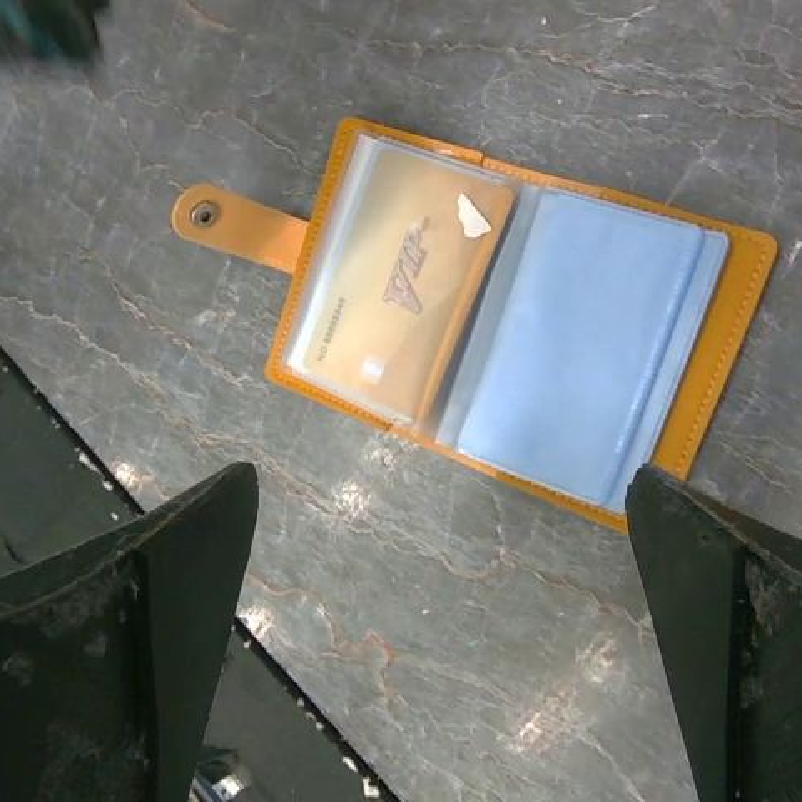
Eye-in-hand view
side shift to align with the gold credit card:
0.9 cm left
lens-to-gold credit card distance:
23.2 cm
